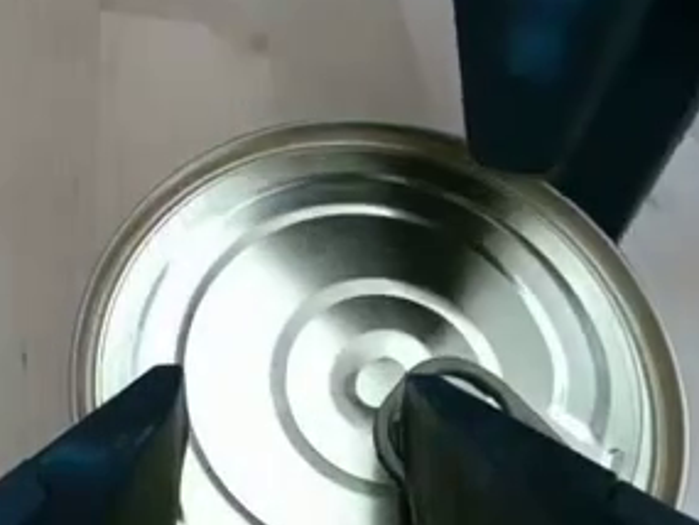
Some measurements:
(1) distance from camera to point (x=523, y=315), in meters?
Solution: About 0.121 m.
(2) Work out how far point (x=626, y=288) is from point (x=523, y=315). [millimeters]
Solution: About 16 mm.
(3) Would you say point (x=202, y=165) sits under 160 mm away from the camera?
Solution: Yep.
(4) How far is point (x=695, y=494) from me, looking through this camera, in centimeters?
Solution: About 15.8 cm.
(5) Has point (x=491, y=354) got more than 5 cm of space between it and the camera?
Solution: Yep.
